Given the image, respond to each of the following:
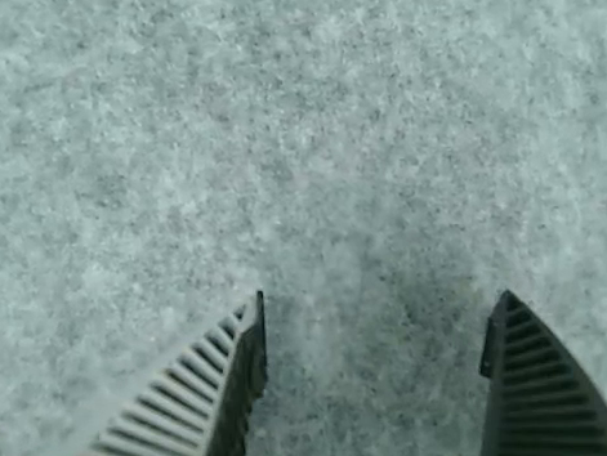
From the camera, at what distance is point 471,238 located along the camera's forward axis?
0.515 ft

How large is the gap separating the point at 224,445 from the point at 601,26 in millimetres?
158

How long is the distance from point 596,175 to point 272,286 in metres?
0.10

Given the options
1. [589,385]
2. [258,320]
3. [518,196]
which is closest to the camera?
[589,385]

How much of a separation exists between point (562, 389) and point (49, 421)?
0.10 m

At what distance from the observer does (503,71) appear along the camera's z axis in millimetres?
160

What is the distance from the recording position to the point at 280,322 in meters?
0.14

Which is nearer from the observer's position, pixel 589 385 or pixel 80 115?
pixel 589 385

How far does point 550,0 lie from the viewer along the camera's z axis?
0.17 metres

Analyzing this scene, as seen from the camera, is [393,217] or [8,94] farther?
[393,217]

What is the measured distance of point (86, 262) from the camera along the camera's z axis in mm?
130

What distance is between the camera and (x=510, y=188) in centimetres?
16.1

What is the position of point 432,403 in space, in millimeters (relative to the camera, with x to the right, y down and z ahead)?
(34, 47, 153)

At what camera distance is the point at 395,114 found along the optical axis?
0.15 m

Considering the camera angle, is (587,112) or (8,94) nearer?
(8,94)

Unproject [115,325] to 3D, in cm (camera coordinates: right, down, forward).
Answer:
(-4.2, 2.2, 13.1)

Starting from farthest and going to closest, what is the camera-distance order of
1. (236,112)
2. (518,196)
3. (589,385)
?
1. (518,196)
2. (236,112)
3. (589,385)

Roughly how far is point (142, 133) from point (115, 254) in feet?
0.09

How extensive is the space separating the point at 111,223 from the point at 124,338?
1.02 inches

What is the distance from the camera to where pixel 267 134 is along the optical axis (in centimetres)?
14.2

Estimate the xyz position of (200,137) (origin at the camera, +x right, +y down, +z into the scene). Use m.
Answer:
(-0.024, -0.021, 0.138)

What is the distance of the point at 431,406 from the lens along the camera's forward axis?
0.15 meters
